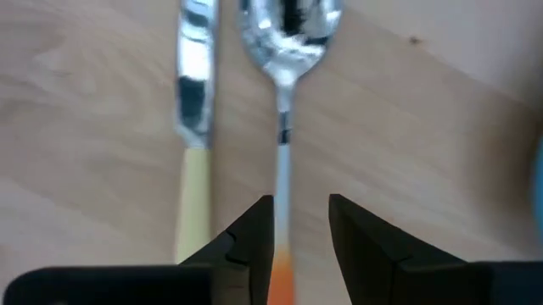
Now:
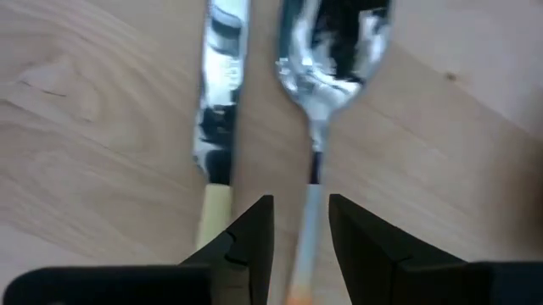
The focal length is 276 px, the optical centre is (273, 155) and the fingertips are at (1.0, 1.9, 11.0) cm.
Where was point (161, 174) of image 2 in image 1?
[147, 139]
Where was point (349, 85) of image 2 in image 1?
[307, 49]
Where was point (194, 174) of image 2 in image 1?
[175, 137]
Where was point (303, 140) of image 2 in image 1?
[271, 104]
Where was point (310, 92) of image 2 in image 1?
[271, 59]
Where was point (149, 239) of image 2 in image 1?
[138, 199]
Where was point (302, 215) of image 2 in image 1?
[275, 176]
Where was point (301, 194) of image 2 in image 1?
[272, 155]
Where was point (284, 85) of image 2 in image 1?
[251, 56]
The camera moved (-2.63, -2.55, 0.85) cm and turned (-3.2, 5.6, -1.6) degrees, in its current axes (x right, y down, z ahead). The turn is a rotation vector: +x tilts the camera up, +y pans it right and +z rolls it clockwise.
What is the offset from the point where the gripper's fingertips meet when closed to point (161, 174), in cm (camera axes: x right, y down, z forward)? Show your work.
In image 1: (147, 139)
Lens distortion: small
Without the rotation = (147, 139) rotated by (3.2, -5.6, 1.6) degrees = (113, 118)
Disparity in y = 118 - 174 = -56 px
Pixels from centre = 118 - 155 = -37 px
Depth = (focal length × move down - pixels from centre × move ahead) / disparity = (276 × (-2.55) - (-37) × 0.85) / (-56) = (-703.8 - (-31.45)) / (-56) = -672.35 / (-56) = 12.0 cm
Right of the camera = (x - centre x) × depth / focal length = (161 - 273) × 12.0 / 276 = -4.9 cm
Down from the camera = (y - centre y) × depth / focal length = (174 - 155) × 12.0 / 276 = 0.8 cm
Offset = (right, down, depth) - fingertips = (-4.9, 0.8, 12.0) - (1.0, 1.9, 11.0) = (-5.9, -1.1, 1.0) cm
Between the fingers? no
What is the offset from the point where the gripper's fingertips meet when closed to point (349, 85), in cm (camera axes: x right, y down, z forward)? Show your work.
In image 1: (307, 49)
Lens distortion: small
Without the rotation = (307, 49) rotated by (3.2, -5.6, 1.6) degrees = (284, 32)
Disparity in x = 284 - 349 = -65 px
Pixels from centre = 284 - 273 = 11 px
Depth = (focal length × move right - pixels from centre × move ahead) / disparity = (276 × (-2.63) - 11 × 0.85) / (-65) = (-725.88 - 9.35) / (-65) = -735.23 / (-65) = 11.3 cm
Right of the camera = (x - centre x) × depth / focal length = (349 - 273) × 11.3 / 276 = 3.1 cm
Down from the camera = (y - centre y) × depth / focal length = (85 - 155) × 11.3 / 276 = -2.9 cm
Offset = (right, down, depth) - fingertips = (3.1, -2.9, 11.3) - (1.0, 1.9, 11.0) = (2.1, -4.8, 0.3) cm
Between the fingers? no
